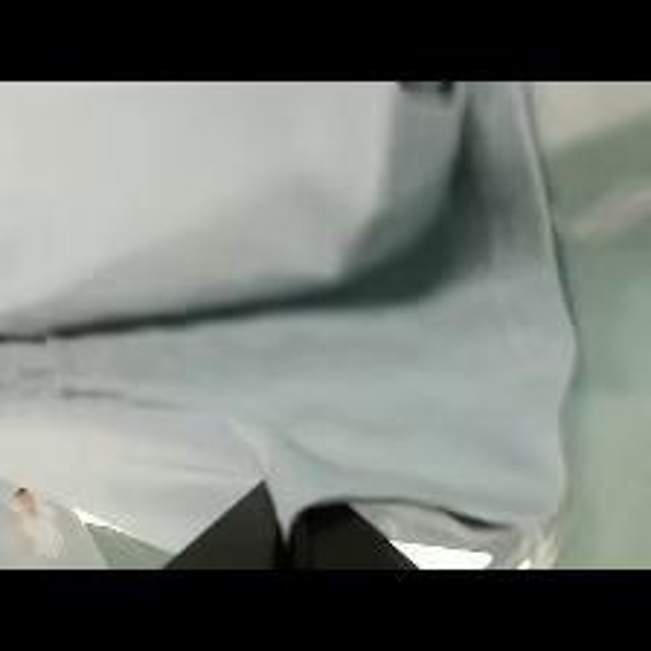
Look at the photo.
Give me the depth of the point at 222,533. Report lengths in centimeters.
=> 14.7 centimeters.
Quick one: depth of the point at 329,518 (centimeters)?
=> 15.7 centimeters.
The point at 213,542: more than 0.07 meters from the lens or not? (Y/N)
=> Y.
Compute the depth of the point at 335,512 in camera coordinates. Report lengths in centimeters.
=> 16.0 centimeters.
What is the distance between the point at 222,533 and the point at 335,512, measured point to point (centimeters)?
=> 2.9 centimeters.
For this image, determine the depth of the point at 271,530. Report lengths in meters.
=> 0.151 meters.
